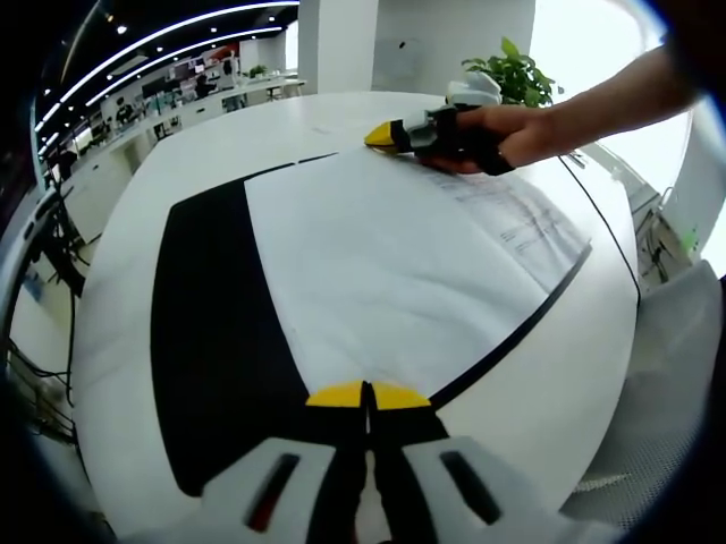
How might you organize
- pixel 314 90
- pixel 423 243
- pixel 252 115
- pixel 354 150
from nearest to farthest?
pixel 423 243
pixel 354 150
pixel 252 115
pixel 314 90

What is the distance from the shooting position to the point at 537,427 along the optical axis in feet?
0.322

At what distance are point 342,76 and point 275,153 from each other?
2680 mm

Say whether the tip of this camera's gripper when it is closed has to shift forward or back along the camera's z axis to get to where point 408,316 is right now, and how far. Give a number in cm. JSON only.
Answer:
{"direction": "forward", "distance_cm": 3.2}

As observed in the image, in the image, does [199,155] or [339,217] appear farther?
[199,155]

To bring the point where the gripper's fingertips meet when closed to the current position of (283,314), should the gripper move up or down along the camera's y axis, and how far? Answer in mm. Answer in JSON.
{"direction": "up", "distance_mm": 31}

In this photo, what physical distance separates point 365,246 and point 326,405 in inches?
4.98

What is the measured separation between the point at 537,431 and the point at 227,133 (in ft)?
2.333

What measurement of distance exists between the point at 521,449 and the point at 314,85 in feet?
9.870

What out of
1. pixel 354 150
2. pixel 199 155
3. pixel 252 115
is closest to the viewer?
pixel 354 150

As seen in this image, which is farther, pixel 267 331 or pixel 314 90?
pixel 314 90

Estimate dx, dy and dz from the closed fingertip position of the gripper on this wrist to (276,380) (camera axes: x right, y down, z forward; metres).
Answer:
(-0.054, 0.003, 0.003)

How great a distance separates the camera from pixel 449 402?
11.5 centimetres

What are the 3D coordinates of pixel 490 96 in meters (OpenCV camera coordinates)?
(0.147, -0.206, 0.195)

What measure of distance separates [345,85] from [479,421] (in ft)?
10.038

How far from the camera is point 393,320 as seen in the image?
5.73 inches

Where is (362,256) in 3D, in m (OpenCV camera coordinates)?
(-0.002, -0.011, 0.179)

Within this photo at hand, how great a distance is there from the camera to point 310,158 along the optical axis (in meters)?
0.304

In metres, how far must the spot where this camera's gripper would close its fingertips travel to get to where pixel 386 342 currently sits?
0.028

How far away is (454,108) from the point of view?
0.685ft

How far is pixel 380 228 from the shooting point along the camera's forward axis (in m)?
0.200

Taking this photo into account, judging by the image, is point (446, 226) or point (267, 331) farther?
point (446, 226)

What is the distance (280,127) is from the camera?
0.424 m

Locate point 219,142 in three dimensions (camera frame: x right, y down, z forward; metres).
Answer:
(-0.318, -0.283, 0.392)

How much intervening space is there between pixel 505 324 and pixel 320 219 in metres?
0.173

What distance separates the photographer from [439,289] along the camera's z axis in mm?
161

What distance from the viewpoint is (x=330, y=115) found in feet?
1.624
